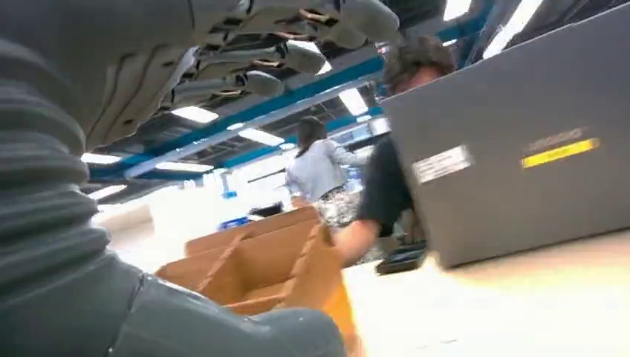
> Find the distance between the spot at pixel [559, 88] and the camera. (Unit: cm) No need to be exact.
approximately 36 cm
